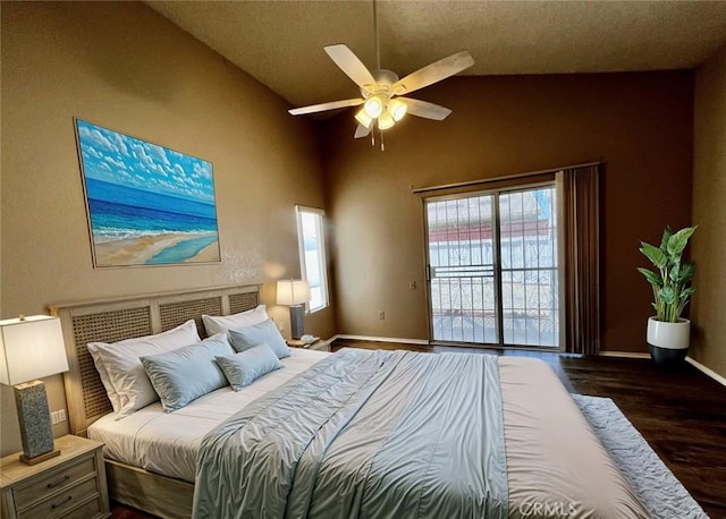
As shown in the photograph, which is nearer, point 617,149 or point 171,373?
point 171,373

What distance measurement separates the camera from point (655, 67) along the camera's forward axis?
338cm

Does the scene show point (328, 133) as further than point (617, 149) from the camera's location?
Yes

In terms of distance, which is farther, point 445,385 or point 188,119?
point 188,119

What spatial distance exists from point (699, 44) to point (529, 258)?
2.51 metres

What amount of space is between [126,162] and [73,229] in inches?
24.7

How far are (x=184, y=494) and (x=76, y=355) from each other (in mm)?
1124

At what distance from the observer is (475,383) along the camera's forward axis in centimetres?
201

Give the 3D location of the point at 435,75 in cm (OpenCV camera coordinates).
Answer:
(45, -116, 198)

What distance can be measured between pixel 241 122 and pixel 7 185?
2.14 metres

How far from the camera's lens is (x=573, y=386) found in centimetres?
309

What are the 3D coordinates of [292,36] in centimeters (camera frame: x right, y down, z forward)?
(-70, -221, 312)

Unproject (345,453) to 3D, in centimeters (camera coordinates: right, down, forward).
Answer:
(-8, 86, 139)

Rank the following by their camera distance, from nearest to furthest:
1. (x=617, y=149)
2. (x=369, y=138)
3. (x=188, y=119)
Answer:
(x=188, y=119)
(x=617, y=149)
(x=369, y=138)

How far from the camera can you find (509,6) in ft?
8.68

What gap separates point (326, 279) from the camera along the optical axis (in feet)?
16.6

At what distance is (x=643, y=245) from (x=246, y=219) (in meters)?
4.20

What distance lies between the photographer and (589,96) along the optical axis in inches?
146

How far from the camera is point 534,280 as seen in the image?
13.5 ft

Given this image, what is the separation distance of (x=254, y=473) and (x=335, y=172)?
169 inches

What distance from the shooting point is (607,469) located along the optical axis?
122cm

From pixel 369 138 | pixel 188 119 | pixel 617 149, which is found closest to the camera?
pixel 188 119

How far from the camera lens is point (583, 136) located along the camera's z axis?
3775 millimetres
